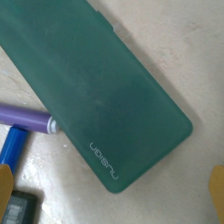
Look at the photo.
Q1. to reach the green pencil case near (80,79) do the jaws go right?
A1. No.

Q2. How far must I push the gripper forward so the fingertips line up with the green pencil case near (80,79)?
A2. 5.8 cm.

